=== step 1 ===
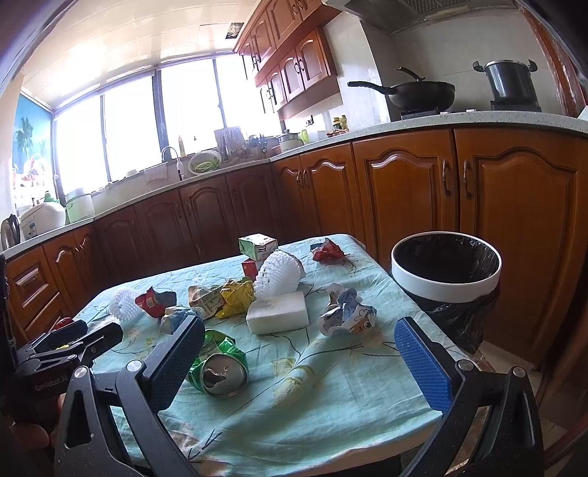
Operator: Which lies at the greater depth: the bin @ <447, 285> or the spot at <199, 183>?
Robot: Given the bin @ <447, 285> and the spot at <199, 183>, the farther one from the lens is the spot at <199, 183>.
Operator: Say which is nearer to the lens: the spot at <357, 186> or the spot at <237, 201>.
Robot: Looking at the spot at <357, 186> and the spot at <237, 201>, what sits nearer the lens is the spot at <357, 186>.
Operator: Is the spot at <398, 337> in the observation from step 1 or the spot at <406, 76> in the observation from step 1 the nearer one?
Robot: Between the spot at <398, 337> in the observation from step 1 and the spot at <406, 76> in the observation from step 1, the one more in the foreground is the spot at <398, 337> in the observation from step 1.
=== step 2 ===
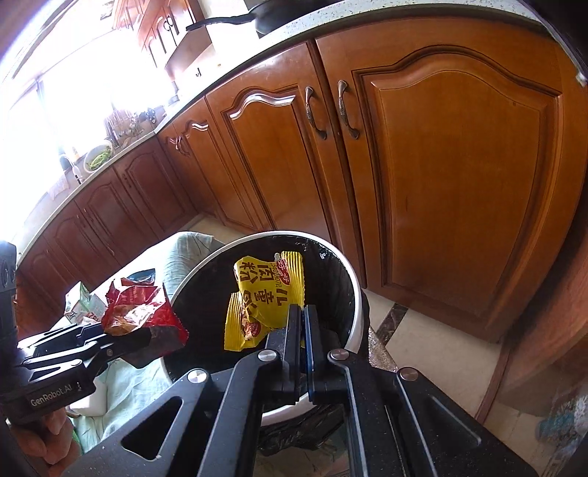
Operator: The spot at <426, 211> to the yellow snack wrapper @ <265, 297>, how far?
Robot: The real-world distance between the spot at <426, 211> and the yellow snack wrapper @ <265, 297> is approximately 36.2 cm.
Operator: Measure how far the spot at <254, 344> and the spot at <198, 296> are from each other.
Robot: The distance of the spot at <254, 344> from the spot at <198, 296> is about 14.8 cm.
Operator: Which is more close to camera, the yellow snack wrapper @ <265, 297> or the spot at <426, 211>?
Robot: Looking at the yellow snack wrapper @ <265, 297> and the spot at <426, 211>, what sits nearer the lens is the yellow snack wrapper @ <265, 297>.
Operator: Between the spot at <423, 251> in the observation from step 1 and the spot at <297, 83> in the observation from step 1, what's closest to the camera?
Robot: From the camera's viewpoint, the closer of the spot at <423, 251> in the observation from step 1 and the spot at <297, 83> in the observation from step 1 is the spot at <423, 251> in the observation from step 1.
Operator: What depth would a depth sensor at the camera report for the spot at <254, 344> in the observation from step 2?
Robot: The spot at <254, 344> in the observation from step 2 is at a depth of 13.0 cm.
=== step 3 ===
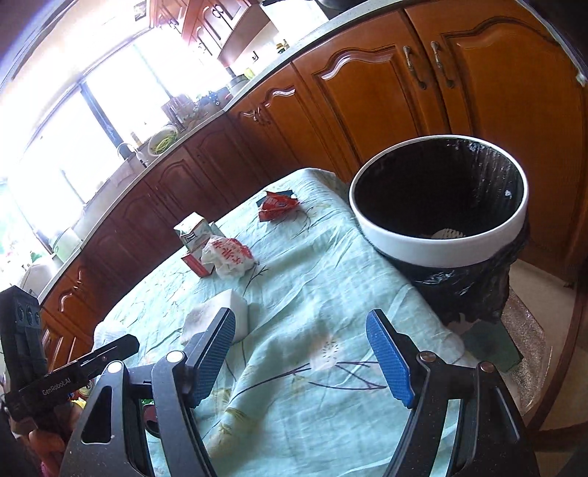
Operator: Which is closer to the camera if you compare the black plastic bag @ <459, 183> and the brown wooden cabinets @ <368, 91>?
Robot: Between the black plastic bag @ <459, 183> and the brown wooden cabinets @ <368, 91>, the one that comes first in depth is the black plastic bag.
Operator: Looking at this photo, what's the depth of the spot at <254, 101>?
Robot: In this image, the depth of the spot at <254, 101> is roughly 93.7 cm.
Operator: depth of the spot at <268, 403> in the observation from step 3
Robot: In camera coordinates, the spot at <268, 403> in the observation from step 3 has a depth of 14.7 cm.
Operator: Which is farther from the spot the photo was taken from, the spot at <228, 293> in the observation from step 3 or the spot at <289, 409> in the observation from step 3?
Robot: Given the spot at <228, 293> in the observation from step 3 and the spot at <289, 409> in the observation from step 3, the farther one from the lens is the spot at <228, 293> in the observation from step 3.
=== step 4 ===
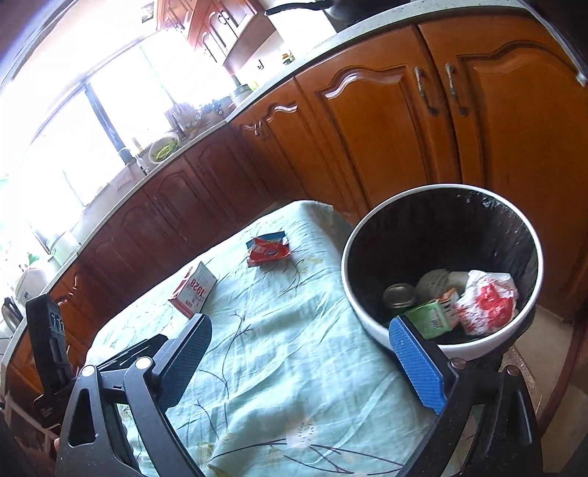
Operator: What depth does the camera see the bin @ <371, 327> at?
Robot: In this image, the depth of the bin @ <371, 327> is roughly 15.7 cm.
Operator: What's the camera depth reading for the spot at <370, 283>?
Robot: The spot at <370, 283> is at a depth of 24.6 cm.
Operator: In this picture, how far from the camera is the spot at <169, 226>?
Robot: The camera is separated from the spot at <169, 226> by 133.5 cm.
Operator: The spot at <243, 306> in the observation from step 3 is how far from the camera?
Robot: The distance between the lens and the spot at <243, 306> in the observation from step 3 is 22.8 cm.
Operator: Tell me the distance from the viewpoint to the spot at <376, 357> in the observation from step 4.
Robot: Looking through the camera, the spot at <376, 357> in the observation from step 4 is about 16.2 cm away.
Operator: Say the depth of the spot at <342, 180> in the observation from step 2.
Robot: The distance from the camera to the spot at <342, 180> in the observation from step 2 is 45.8 cm.
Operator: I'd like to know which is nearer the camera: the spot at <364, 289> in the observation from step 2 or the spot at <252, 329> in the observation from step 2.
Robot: Out of the spot at <364, 289> in the observation from step 2 and the spot at <252, 329> in the observation from step 2, closest to the camera is the spot at <252, 329> in the observation from step 2.
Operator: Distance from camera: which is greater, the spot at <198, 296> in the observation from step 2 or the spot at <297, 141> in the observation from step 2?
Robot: Comparing how far the spot at <198, 296> in the observation from step 2 and the spot at <297, 141> in the observation from step 2 are from the camera, the farther is the spot at <297, 141> in the observation from step 2.
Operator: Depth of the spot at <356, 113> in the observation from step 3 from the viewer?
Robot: Looking through the camera, the spot at <356, 113> in the observation from step 3 is about 58.9 cm away.
